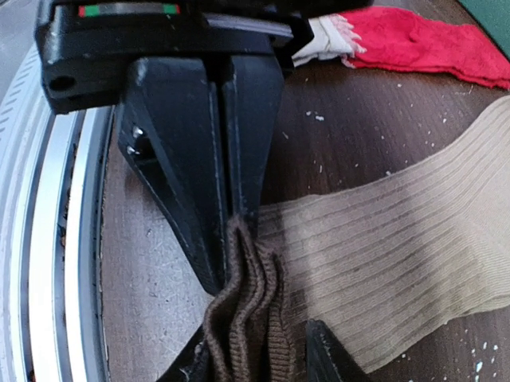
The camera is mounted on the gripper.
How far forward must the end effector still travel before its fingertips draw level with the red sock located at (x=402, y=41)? 134mm ahead.
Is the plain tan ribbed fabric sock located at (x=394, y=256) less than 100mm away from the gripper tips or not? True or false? true
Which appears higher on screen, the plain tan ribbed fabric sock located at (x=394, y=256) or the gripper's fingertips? The plain tan ribbed fabric sock located at (x=394, y=256) is higher in the 2D image.
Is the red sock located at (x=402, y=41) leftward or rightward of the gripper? It's right for the red sock located at (x=402, y=41).
